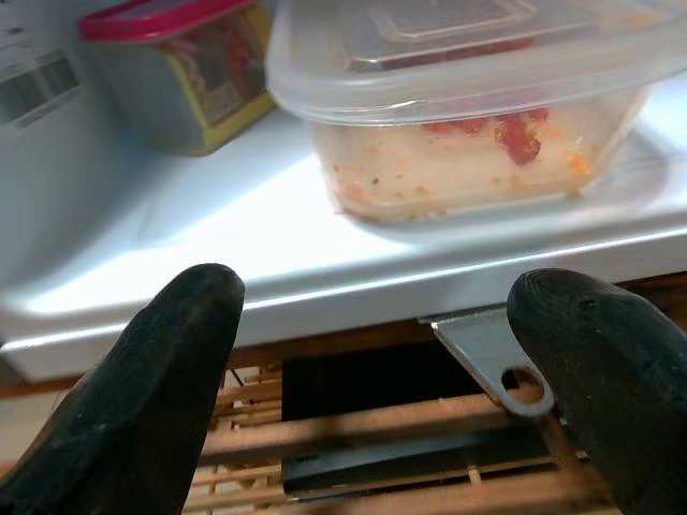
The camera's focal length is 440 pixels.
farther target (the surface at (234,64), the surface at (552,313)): surface at (234,64)
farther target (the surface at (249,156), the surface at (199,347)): surface at (249,156)
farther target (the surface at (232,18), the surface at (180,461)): surface at (232,18)
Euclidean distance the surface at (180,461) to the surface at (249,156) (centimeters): 18
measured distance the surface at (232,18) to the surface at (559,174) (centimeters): 17
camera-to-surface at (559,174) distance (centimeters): 16
